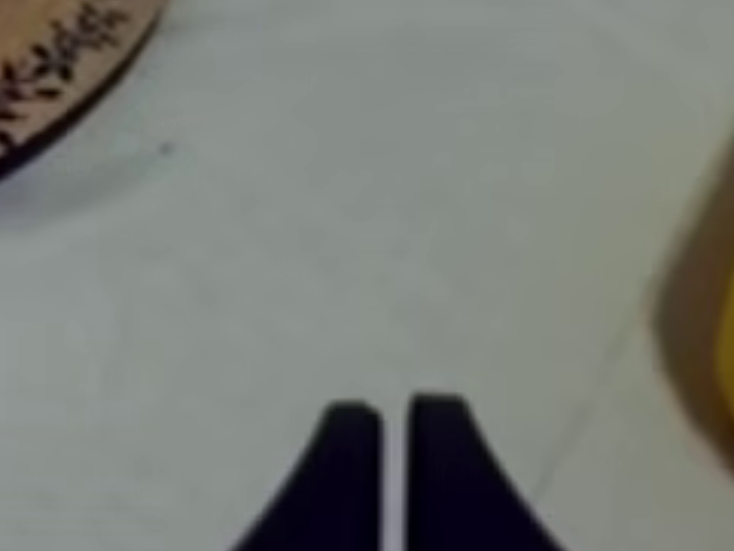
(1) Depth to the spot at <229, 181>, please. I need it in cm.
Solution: Around 34.6 centimetres
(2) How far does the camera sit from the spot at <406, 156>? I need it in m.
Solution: Around 0.375 metres
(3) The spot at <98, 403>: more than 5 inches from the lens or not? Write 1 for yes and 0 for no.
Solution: 1
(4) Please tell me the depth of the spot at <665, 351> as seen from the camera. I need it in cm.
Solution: Around 36.3 centimetres
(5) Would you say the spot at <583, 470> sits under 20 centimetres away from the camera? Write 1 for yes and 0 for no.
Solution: 0
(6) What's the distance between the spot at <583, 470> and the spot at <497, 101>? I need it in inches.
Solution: Around 5.5 inches
